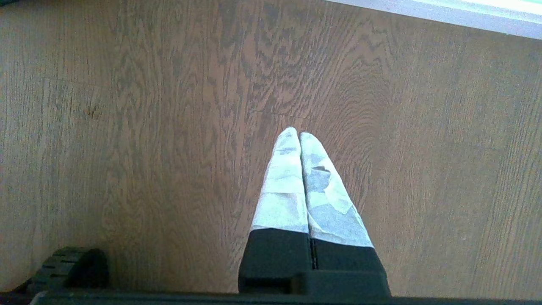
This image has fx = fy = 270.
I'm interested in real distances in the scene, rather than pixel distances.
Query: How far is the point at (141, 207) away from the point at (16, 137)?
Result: 270 millimeters
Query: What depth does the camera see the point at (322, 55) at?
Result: 514 millimeters
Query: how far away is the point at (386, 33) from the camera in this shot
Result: 510 millimeters
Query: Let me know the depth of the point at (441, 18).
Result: 498 millimeters
